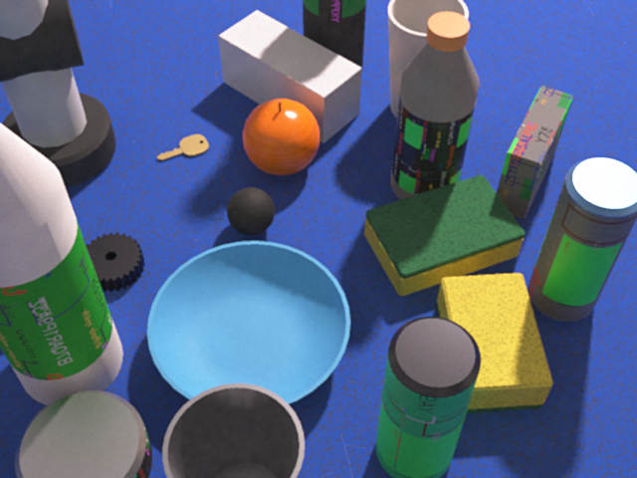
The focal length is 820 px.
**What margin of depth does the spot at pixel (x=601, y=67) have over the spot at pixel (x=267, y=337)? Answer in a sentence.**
Relative to the spot at pixel (x=267, y=337), the spot at pixel (x=601, y=67) is further back by 20.3 centimeters.

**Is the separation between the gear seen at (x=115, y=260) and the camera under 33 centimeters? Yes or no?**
no

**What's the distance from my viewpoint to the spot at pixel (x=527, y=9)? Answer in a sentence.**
In camera coordinates, the spot at pixel (x=527, y=9) has a depth of 88.3 centimeters.

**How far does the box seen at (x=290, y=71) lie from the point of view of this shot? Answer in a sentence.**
The photo places the box seen at (x=290, y=71) at a depth of 73.2 centimeters.

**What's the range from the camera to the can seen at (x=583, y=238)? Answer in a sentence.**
The depth of the can seen at (x=583, y=238) is 55.4 centimeters.

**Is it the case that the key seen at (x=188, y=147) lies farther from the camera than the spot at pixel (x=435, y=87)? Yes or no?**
yes

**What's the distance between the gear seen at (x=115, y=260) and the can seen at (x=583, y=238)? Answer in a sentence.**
The segment joining the gear seen at (x=115, y=260) and the can seen at (x=583, y=238) has a length of 35.6 centimeters.

